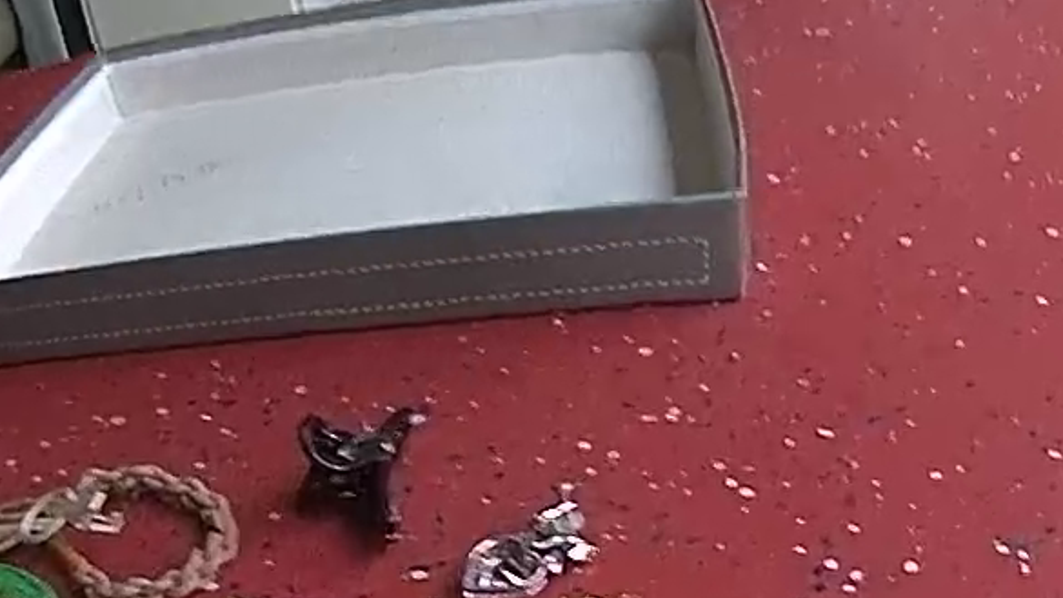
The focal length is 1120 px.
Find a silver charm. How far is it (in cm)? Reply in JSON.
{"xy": [506, 569], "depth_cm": 25.3}
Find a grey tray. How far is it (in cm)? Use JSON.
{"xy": [466, 151], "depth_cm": 42.5}
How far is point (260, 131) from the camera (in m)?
0.46
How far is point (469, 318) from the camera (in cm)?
34.0
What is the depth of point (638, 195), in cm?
38.4
